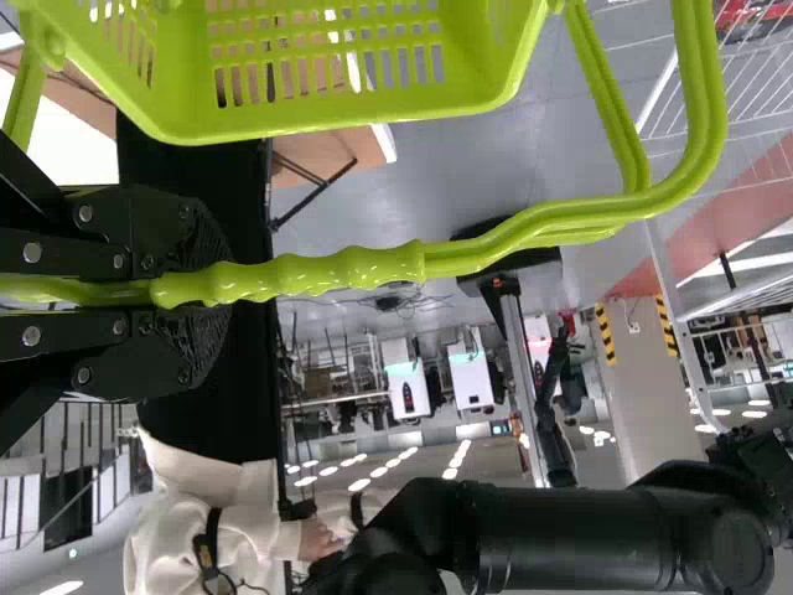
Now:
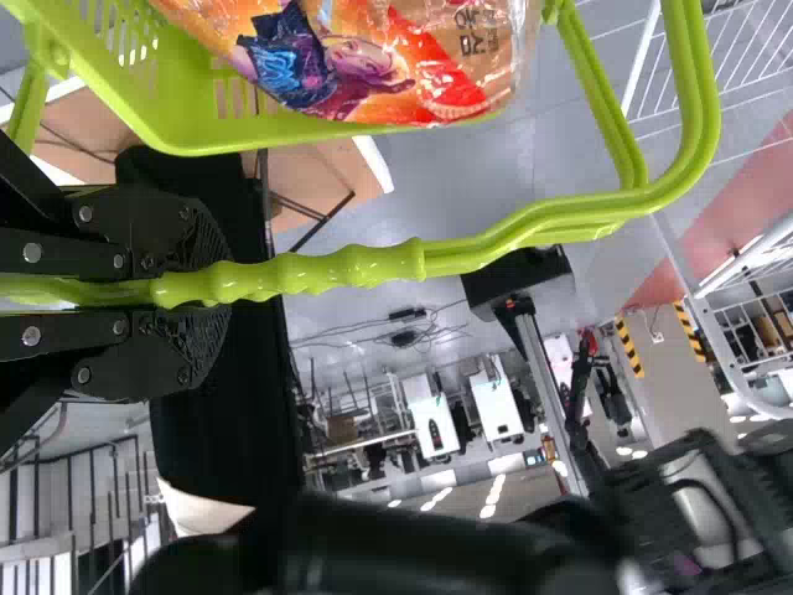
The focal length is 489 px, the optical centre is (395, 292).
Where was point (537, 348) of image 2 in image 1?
[517, 329]
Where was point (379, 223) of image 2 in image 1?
[379, 189]
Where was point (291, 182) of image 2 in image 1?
[294, 143]
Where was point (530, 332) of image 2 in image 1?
[513, 313]
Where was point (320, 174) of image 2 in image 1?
[324, 138]
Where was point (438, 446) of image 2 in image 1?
[409, 409]
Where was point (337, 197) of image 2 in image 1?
[339, 162]
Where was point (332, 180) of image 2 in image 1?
[336, 144]
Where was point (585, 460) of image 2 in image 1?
[549, 440]
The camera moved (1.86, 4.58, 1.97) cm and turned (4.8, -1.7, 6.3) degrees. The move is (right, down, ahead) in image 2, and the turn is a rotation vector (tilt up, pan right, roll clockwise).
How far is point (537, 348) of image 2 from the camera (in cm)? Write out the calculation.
Same point in image 1: (517, 329)
Lens distortion: small
Corrected for the turn = (517, 329) rotated by (-4.8, 1.7, -6.3) degrees = (539, 356)
Parallax in y = 356 − 348 = 8 px, too small to triangulate
Estimated depth ≈ 266.0 cm
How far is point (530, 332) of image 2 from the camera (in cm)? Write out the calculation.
Same point in image 1: (513, 313)
Lens distortion: small
Corrected for the turn = (513, 313) rotated by (-4.8, 1.7, -6.3) degrees = (533, 340)
Parallax in y = 340 − 332 = 8 px, too small to triangulate
Estimated depth ≈ 268.9 cm
